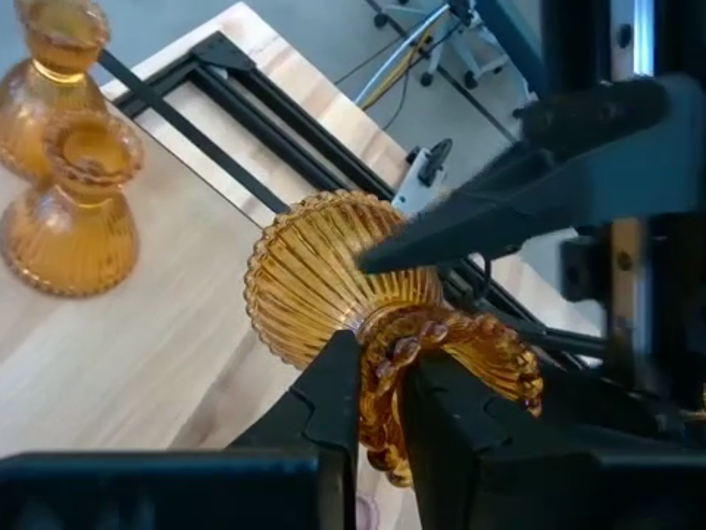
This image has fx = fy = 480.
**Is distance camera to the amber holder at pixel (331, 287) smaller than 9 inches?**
Yep

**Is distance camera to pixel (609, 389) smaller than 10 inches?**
Yep

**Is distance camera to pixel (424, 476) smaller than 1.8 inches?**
Nope

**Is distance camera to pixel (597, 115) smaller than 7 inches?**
Yep

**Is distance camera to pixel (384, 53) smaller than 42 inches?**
Nope

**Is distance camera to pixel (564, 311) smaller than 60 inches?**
Yep

